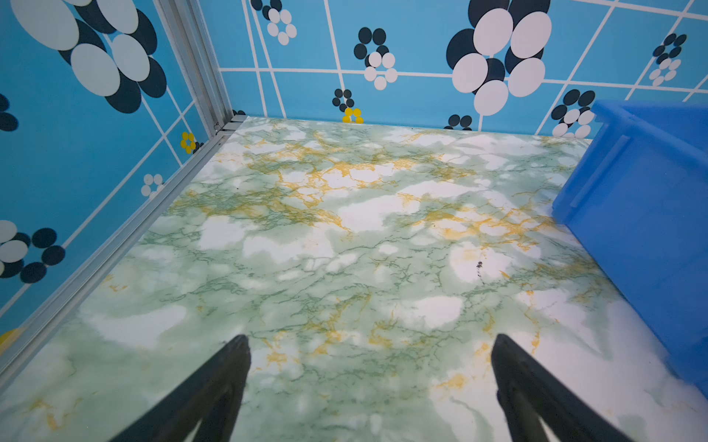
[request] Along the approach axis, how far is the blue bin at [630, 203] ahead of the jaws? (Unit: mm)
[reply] Roughly 122 mm ahead of the tips.
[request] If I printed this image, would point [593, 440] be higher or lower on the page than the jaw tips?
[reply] Point [593, 440] is lower in the image.
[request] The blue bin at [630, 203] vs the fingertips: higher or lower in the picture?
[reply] In the picture, the blue bin at [630, 203] appears higher than the fingertips.
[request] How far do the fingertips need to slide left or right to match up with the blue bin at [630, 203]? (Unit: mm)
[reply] Should be 222 mm right.
